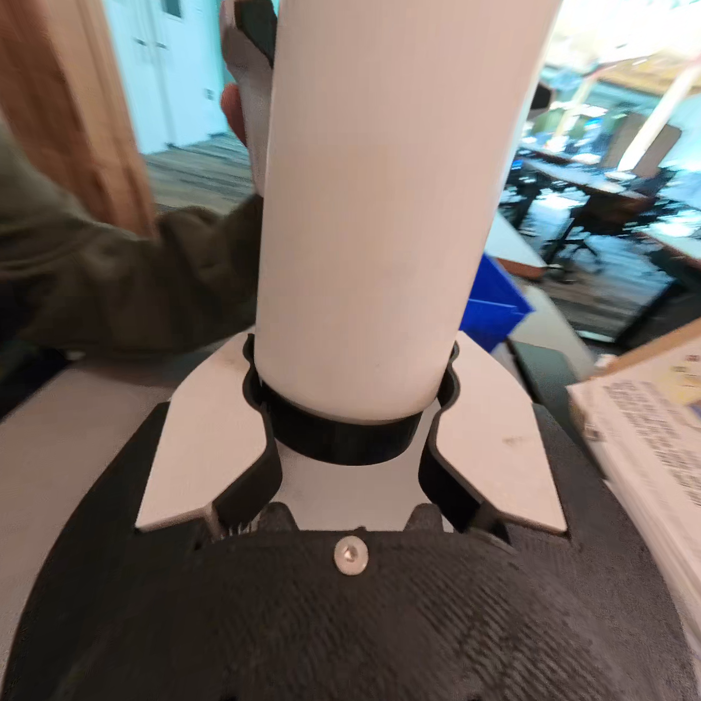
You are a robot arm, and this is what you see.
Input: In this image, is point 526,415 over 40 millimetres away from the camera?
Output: yes
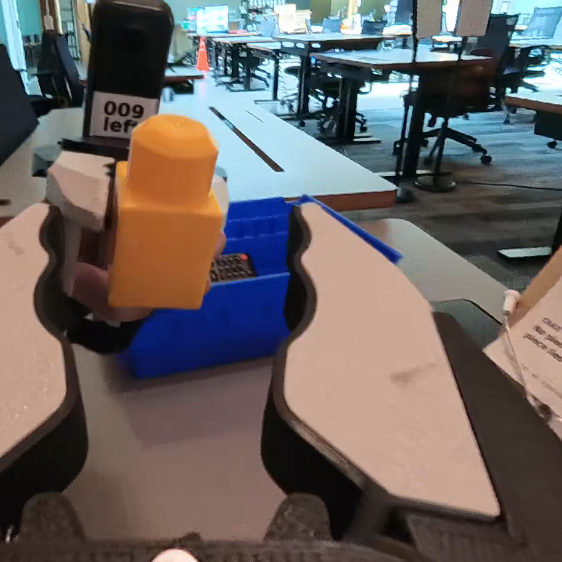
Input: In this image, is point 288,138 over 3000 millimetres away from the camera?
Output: no
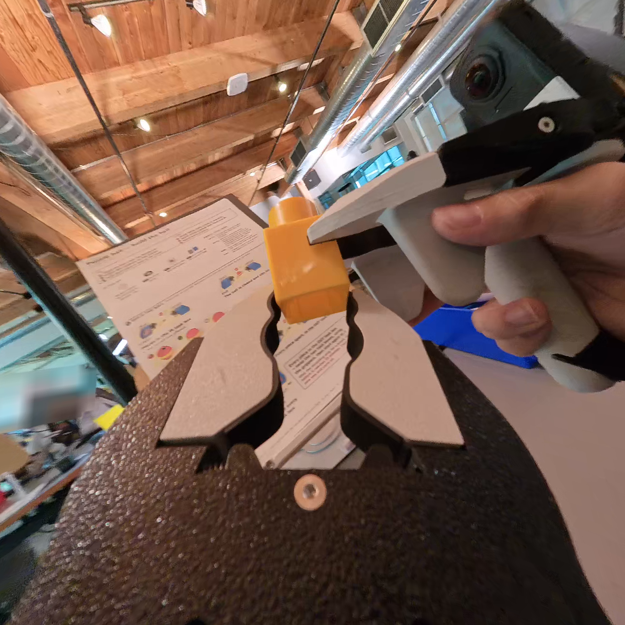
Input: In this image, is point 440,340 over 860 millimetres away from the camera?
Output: no
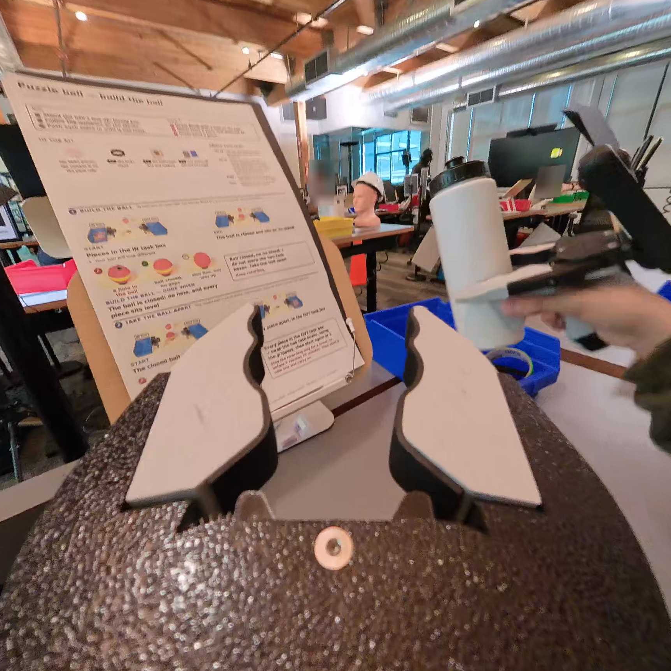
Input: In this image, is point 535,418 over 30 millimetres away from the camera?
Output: yes
